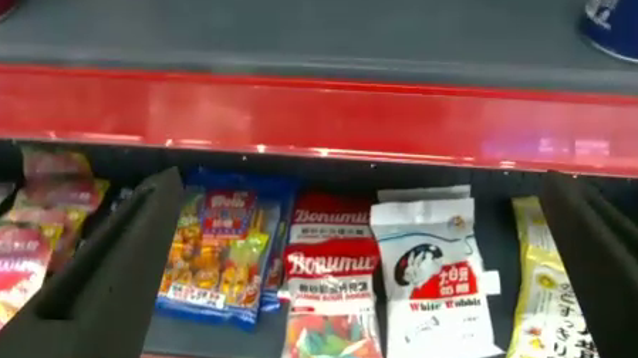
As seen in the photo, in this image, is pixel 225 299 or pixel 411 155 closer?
pixel 411 155

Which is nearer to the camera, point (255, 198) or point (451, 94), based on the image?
point (451, 94)

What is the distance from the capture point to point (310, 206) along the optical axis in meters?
0.71

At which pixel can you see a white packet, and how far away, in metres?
(436, 279), 0.579 metres

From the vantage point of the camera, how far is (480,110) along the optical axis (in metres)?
0.24

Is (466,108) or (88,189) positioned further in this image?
(88,189)

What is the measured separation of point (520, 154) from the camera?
24.0cm

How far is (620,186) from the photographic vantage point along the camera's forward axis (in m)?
0.68

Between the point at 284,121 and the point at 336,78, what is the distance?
34mm

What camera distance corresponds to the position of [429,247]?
60.3 centimetres

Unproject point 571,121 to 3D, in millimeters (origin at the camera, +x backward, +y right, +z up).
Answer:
(-234, 126, 28)

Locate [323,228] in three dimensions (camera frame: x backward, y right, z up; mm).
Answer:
(-660, 6, -71)

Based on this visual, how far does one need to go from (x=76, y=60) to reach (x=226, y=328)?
1.344ft

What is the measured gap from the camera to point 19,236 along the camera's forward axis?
0.65 m

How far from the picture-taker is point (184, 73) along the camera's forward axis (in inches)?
9.86

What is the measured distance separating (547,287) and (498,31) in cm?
43.7

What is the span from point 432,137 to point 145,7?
19.5 centimetres

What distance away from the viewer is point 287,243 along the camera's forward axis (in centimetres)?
65.7
